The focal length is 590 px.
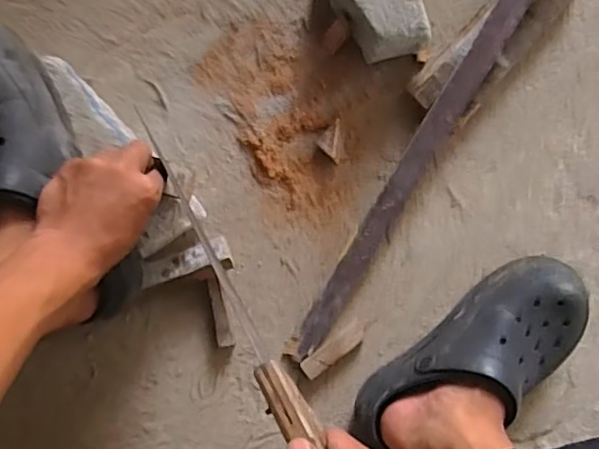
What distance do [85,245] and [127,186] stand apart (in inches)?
2.16

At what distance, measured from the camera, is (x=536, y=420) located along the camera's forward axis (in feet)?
2.146

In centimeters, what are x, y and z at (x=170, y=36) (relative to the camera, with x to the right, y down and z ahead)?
(-13.6, -19.6, 64.1)

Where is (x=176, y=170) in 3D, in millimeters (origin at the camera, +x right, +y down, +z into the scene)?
(-114, -49, 550)

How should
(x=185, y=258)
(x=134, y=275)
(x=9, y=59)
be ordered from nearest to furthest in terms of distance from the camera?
(x=9, y=59) → (x=134, y=275) → (x=185, y=258)

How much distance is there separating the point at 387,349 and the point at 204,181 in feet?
0.900

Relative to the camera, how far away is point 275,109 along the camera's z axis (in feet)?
2.112

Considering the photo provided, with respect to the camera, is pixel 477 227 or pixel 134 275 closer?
pixel 134 275

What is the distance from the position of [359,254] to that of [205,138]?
0.682 feet

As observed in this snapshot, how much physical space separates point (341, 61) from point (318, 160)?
0.106 m

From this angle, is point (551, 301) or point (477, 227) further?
point (477, 227)

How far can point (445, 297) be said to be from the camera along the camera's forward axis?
0.651 metres

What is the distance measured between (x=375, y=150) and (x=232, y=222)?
0.175 m

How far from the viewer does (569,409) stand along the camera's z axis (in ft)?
2.139

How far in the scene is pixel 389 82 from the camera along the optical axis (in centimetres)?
64.5

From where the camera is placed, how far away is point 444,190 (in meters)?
0.650

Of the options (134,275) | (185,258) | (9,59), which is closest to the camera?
(9,59)

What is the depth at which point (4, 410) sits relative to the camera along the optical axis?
0.632 meters

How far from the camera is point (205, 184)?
0.639 m

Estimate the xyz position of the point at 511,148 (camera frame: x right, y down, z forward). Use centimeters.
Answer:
(23.3, -8.1, 65.3)

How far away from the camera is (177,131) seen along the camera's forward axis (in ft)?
2.116

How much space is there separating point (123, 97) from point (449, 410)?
0.467 m
